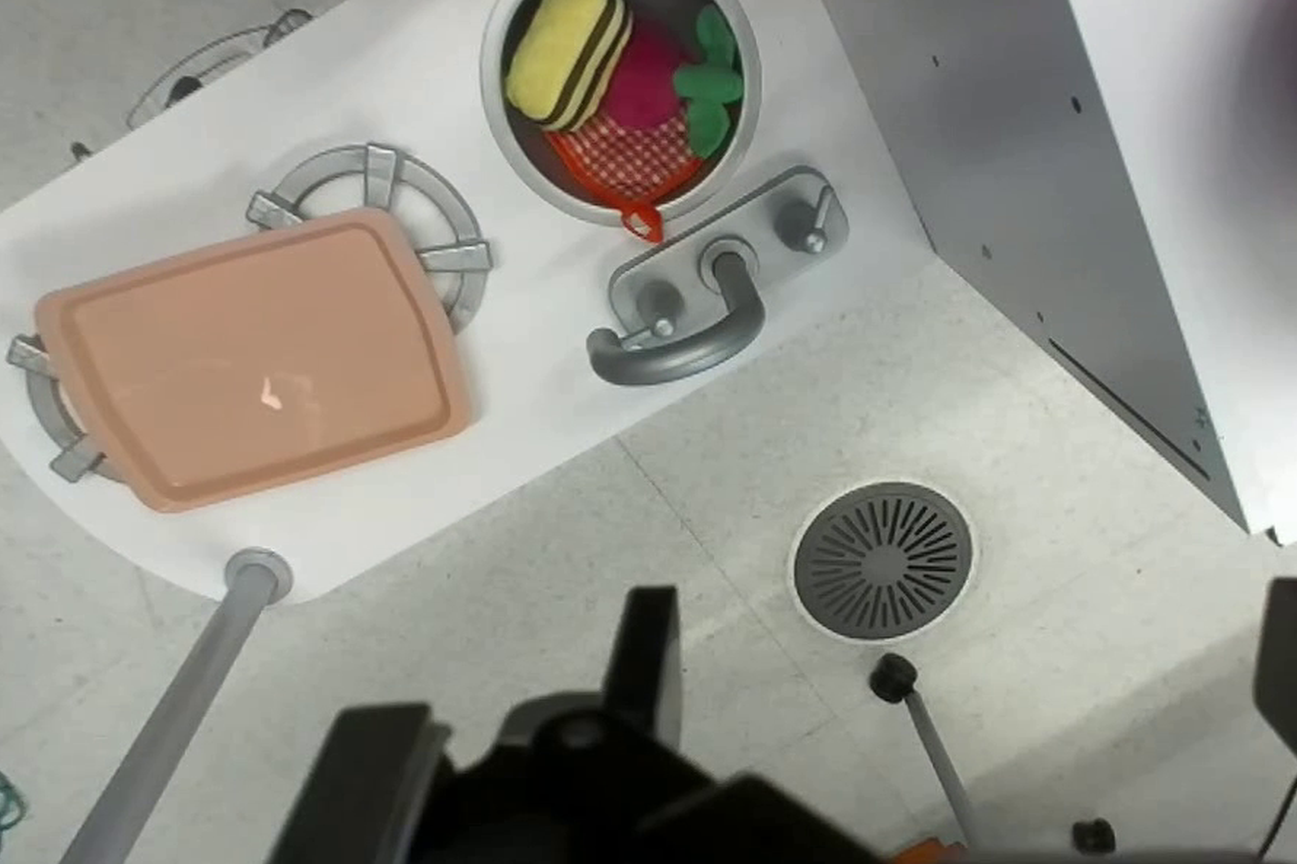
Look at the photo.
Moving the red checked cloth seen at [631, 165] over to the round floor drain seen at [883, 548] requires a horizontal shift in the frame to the right.
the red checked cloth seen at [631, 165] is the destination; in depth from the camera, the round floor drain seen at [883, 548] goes closer
